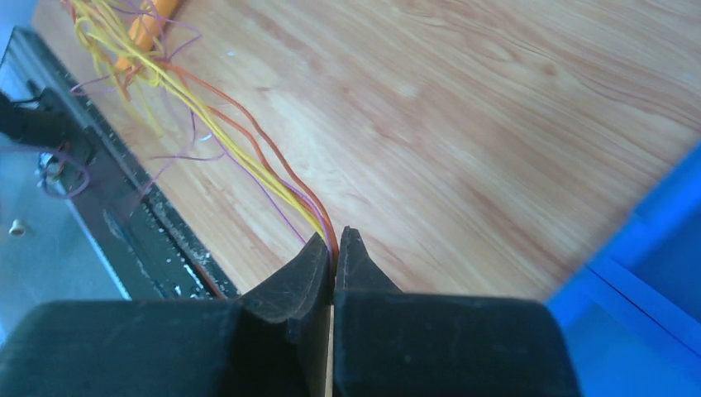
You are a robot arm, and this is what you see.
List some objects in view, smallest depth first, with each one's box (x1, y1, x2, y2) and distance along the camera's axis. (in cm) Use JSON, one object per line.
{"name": "blue plastic bin", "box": [548, 146, 701, 396], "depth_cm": 17.9}
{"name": "orange cylinder", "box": [117, 0, 179, 71], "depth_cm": 48.9}

